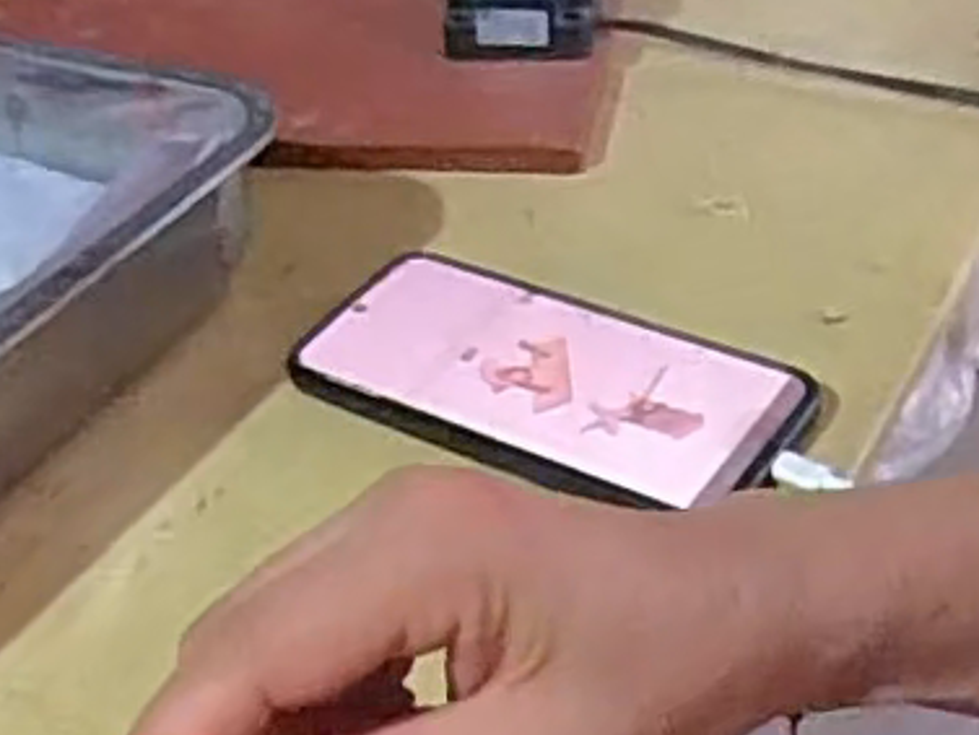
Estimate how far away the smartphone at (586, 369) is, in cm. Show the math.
Edge pixels: (327, 319), (776, 462)
Actual size across the view: about 15.1 cm
Size in the image = sqrt((776 - 327)^2 + (462 - 319)^2) = 471 px
Focal length: about 1530 px
Depth = focal length * actual size / size in the image = 1530 * 15.1 / 471 = 49.1 cm
